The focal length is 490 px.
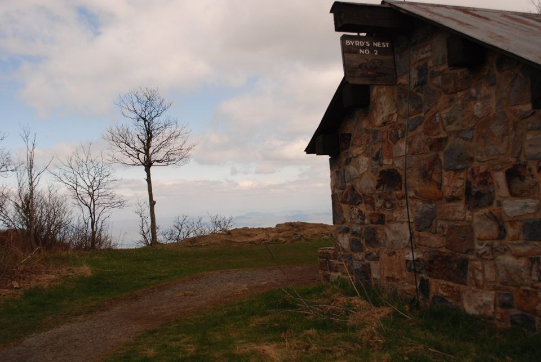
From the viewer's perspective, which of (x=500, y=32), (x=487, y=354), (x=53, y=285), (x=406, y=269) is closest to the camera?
(x=487, y=354)

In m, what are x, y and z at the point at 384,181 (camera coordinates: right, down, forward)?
(1.62, 0.00, 6.93)

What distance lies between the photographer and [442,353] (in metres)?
4.69

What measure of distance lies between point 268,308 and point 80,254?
10.0m

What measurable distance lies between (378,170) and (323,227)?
43.2 feet

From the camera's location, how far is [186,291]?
32.1ft

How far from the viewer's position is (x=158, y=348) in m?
6.07

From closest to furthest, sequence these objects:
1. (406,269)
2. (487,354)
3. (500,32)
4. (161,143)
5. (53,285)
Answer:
1. (487,354)
2. (500,32)
3. (406,269)
4. (53,285)
5. (161,143)

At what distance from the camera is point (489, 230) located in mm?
5230

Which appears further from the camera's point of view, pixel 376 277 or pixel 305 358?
pixel 376 277

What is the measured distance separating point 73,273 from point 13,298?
2.20m

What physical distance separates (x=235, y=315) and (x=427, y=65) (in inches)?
176

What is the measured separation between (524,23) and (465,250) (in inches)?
128

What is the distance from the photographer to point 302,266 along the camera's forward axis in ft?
39.8

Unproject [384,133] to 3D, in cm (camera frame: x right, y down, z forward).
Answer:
(162, -68, 692)

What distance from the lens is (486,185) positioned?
5.29 meters

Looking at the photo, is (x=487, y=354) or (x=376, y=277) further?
(x=376, y=277)

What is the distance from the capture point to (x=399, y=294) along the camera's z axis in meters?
6.66

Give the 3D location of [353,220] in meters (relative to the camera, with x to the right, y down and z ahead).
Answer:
(1.31, 0.63, 7.72)

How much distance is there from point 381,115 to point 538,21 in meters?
2.57

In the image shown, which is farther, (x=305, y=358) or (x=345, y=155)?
(x=345, y=155)

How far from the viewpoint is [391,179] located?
6797 millimetres

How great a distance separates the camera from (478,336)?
16.5 feet
